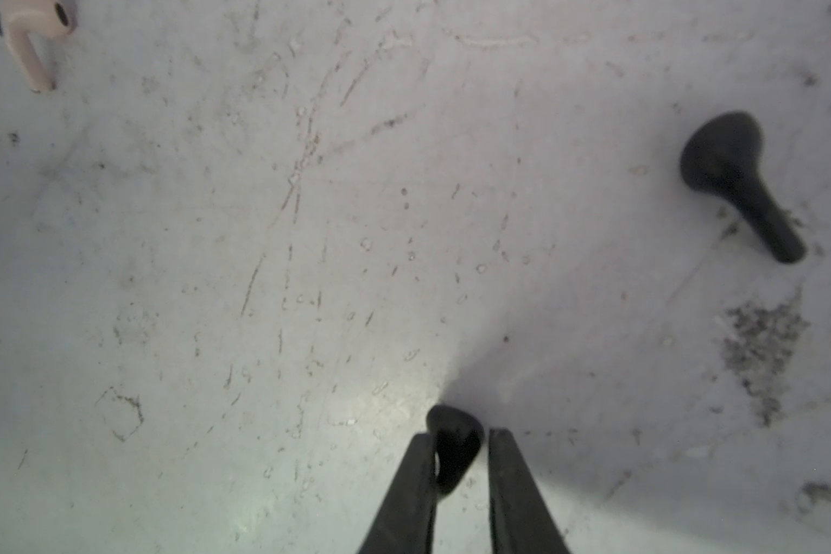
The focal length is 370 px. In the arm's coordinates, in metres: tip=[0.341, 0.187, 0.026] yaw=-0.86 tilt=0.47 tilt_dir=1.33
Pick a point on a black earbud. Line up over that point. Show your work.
Black earbud: pixel (722, 148)
Going straight down, the gripper lands at: (462, 446)
Offset right in the picture ≈ 0.054 m
Offset up in the picture ≈ 0.071 m
Picture right, in the arm's axes = (cos(yaw), sin(yaw)) = (cos(-0.86), sin(-0.86)) = (0.652, -0.758)
Picture up, in the arm's axes = (-sin(yaw), cos(yaw)) = (0.758, 0.652)
Move = offset right * picture right + offset up * picture up = 0.054 * (0.652, -0.758) + 0.071 * (0.758, 0.652) = (0.089, 0.005) m
Target = tip + move = (0.341, 0.187) + (0.089, 0.005) = (0.430, 0.192) m
Length of the move = sqrt(0.089^2 + 0.005^2) = 0.089 m
Lined up before moving (within 0.02 m)? 0.089 >= 0.02, so no
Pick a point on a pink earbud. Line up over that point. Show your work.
Pink earbud: pixel (31, 10)
Going straight down, the gripper lands at: (462, 446)
Offset right in the picture ≈ -0.146 m
Offset up in the picture ≈ 0.119 m
Picture right, in the arm's axes = (cos(yaw), sin(yaw)) = (cos(-0.86), sin(-0.86)) = (0.652, -0.758)
Picture up, in the arm's axes = (-sin(yaw), cos(yaw)) = (0.758, 0.652)
Move = offset right * picture right + offset up * picture up = -0.146 * (0.652, -0.758) + 0.119 * (0.758, 0.652) = (-0.005, 0.188) m
Target = tip + move = (0.341, 0.187) + (-0.005, 0.188) = (0.336, 0.375) m
Length of the move = sqrt((-0.005)^2 + 0.188^2) = 0.188 m
Lined up before moving (within 0.02 m)? 0.188 >= 0.02, so no
